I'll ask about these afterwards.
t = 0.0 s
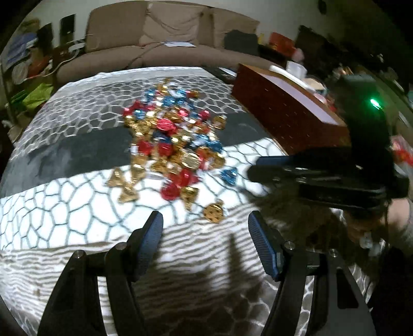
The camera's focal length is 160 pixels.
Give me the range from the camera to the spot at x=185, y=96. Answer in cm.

27.5

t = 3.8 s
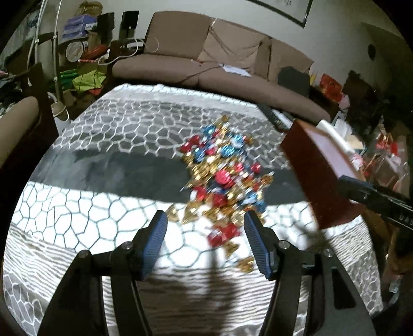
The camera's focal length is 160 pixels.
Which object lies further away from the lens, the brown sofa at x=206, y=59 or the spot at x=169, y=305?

brown sofa at x=206, y=59

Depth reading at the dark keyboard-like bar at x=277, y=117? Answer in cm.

51.6

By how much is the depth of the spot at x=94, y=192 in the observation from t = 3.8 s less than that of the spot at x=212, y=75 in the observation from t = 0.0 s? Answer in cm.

27.7

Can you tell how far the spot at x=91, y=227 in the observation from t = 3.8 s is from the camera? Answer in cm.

16.3

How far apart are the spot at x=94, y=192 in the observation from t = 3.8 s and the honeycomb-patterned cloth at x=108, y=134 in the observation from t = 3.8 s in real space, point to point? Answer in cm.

14.7

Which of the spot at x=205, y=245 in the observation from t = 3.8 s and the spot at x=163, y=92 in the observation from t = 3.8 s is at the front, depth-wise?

spot at x=205, y=245 in the observation from t = 3.8 s

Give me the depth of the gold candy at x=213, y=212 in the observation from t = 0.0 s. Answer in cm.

16.6

